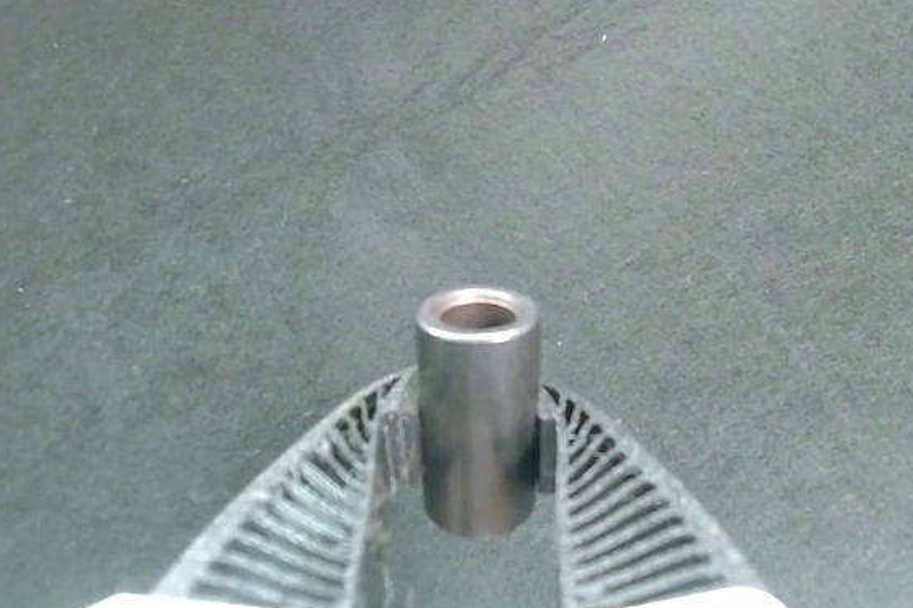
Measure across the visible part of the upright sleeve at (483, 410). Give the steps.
Physical size ≈ 1.8 cm
Opposite edges: (420, 414), (538, 408)
Size in pixels = √((538 - 420)² + (414 - 408)²) = 118 px
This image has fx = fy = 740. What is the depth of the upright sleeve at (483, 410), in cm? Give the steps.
Depth = focal length · physical size / size in pixels = 740 · 1.8 / 118 = 11.3 cm
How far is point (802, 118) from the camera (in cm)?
21.7
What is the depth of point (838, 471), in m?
0.171
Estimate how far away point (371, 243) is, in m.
0.206
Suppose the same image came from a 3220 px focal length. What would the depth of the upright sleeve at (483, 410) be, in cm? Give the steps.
Depth = focal length · physical size / size in pixels = 3220 · 1.8 / 118 = 49.1 cm
